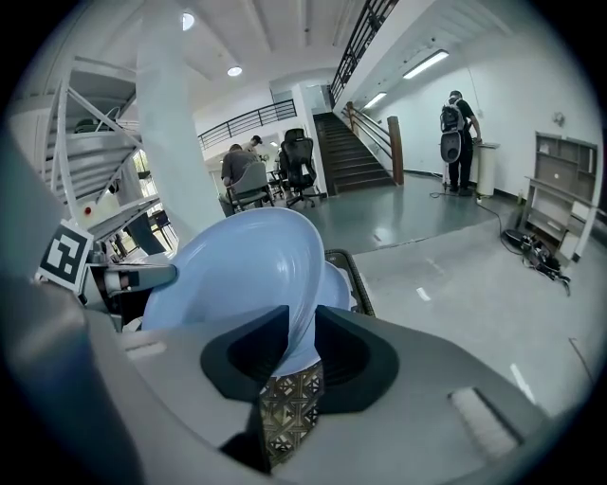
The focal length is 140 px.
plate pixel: (x=241, y=269)
